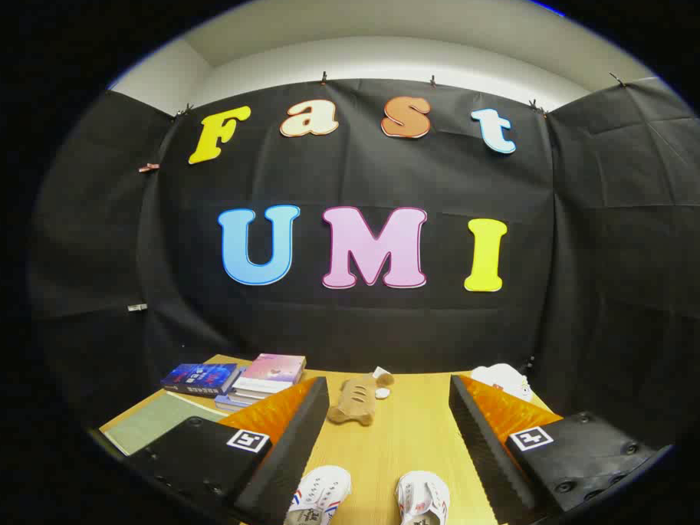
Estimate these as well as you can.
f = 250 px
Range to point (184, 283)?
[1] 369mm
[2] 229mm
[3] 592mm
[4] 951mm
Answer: 4
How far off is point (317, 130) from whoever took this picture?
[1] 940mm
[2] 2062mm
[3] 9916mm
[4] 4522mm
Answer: 1
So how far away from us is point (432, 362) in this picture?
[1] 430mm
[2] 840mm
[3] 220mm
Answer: 2
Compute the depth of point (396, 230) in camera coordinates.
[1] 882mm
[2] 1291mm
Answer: 1
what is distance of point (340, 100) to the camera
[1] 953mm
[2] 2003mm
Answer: 1
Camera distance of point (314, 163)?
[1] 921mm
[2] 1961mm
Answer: 1
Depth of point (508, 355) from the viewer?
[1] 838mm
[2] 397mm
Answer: 1
